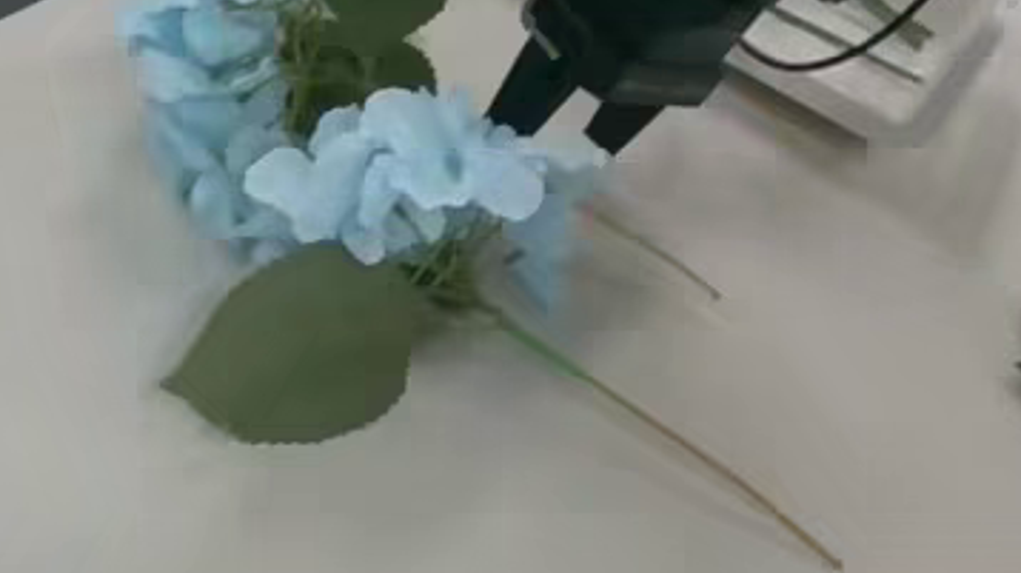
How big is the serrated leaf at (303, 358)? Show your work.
True size: about 8.3 cm
Edge pixels: (245, 440), (370, 266)
Apparent size = sqrt((370 - 245)^2 + (440 - 266)^2) = 214 px
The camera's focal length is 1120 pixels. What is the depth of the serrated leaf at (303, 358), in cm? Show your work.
Distance from the camera = focal length * true size / apparent size = 1120 * 8.3 / 214 = 43.4 cm
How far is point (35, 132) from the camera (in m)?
0.506
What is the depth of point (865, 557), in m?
0.498
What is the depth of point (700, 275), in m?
0.598
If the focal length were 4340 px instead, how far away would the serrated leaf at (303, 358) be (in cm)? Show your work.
Distance from the camera = focal length * true size / apparent size = 4340 * 8.3 / 214 = 168.3 cm
